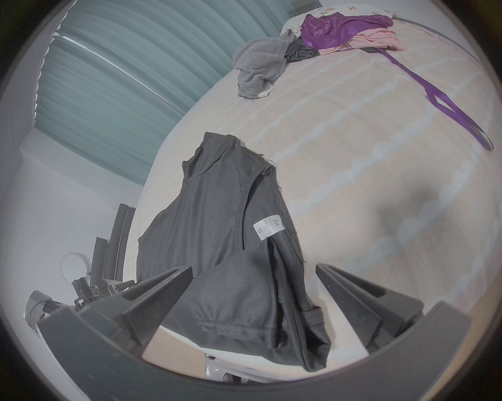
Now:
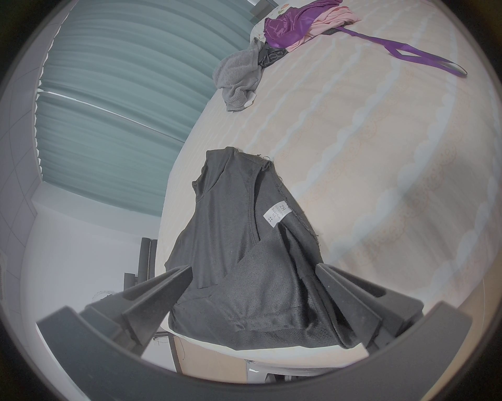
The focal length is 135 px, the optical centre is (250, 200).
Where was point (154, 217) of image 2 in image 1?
[137, 185]
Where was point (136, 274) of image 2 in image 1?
[108, 240]
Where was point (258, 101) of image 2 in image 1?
[274, 95]
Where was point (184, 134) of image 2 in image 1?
[186, 106]
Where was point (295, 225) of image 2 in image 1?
[285, 245]
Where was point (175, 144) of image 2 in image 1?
[174, 114]
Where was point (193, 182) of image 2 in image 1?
[184, 162]
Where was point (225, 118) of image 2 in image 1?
[234, 102]
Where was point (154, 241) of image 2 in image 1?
[132, 210]
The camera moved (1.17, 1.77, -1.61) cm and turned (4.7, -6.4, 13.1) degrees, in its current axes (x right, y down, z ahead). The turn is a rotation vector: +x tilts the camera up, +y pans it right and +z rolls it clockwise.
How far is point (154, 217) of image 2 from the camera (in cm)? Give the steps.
Match in image 1: (137, 185)
Lens distortion: too large to triangulate
Estimated depth ≈ 229.6 cm
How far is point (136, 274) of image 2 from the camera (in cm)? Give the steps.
Match in image 1: (108, 240)
Lens distortion: too large to triangulate
Estimated depth ≈ 159.1 cm
